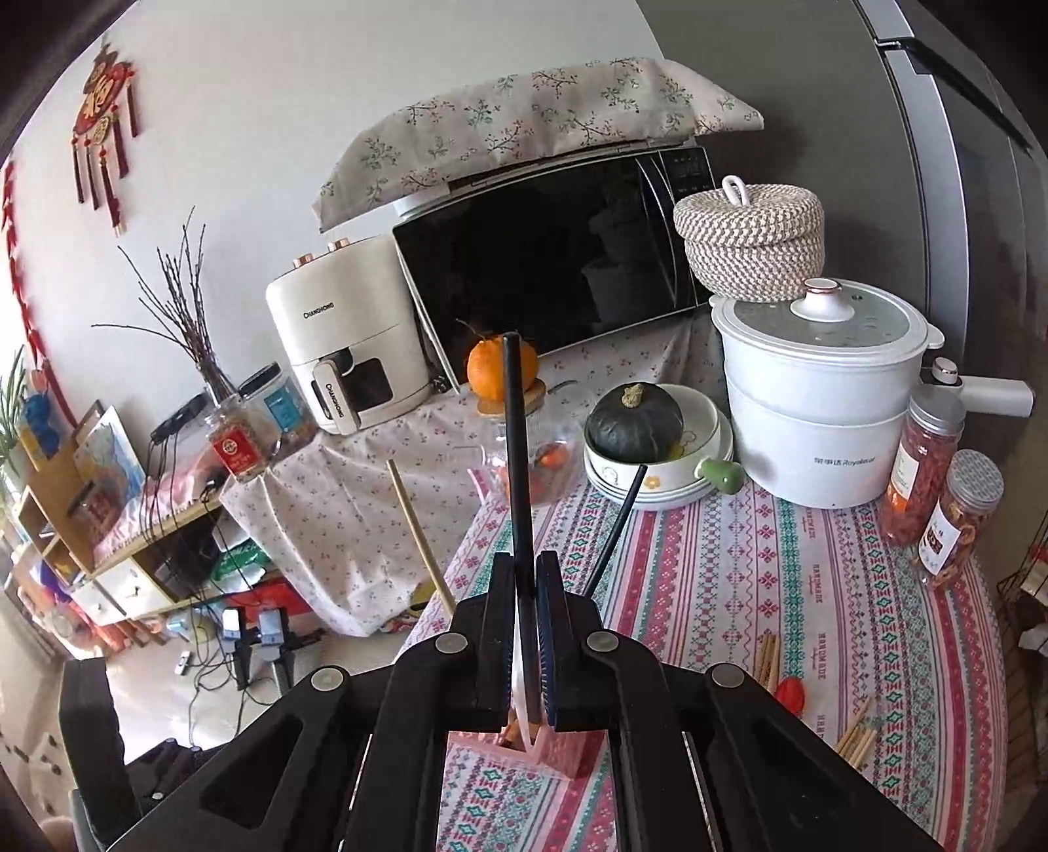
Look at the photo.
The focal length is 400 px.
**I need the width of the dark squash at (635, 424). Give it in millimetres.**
Maybe 102mm.

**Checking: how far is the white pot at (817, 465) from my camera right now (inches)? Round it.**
I'd say 11in.

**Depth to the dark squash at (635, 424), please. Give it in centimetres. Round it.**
Close to 38cm.

